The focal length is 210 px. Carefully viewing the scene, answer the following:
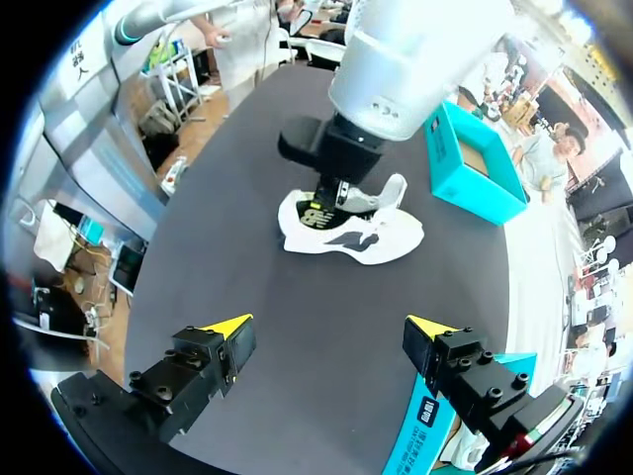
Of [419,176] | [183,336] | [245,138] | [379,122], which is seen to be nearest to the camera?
[183,336]

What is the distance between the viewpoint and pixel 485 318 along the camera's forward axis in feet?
1.349

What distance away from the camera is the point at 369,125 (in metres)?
0.153

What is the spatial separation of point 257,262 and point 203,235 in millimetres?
138

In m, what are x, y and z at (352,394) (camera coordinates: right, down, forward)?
(0.042, 0.287, 0.319)

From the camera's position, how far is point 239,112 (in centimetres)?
52.2

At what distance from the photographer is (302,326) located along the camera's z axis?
1.161ft

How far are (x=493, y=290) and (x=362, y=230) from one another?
44.6 cm

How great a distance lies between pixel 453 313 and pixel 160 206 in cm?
103.3

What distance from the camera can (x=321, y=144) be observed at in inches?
7.97

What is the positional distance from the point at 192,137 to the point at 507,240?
2239 millimetres

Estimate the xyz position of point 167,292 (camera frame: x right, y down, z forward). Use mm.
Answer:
(-334, 101, 323)

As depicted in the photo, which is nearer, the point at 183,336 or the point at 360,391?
the point at 183,336

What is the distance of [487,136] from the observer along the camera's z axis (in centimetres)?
57.1

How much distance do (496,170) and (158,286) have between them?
1071mm

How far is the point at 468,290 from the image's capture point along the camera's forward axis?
43.0 cm

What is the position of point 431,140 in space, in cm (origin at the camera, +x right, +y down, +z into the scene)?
(32.6, -33.2, 55.4)

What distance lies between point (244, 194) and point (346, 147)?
30.8 centimetres

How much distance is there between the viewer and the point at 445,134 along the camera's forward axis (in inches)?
18.48

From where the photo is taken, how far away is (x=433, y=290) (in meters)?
0.416

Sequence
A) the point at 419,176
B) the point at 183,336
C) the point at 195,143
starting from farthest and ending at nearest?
1. the point at 195,143
2. the point at 419,176
3. the point at 183,336

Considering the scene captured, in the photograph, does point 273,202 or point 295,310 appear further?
point 273,202

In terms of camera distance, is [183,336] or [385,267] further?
[385,267]
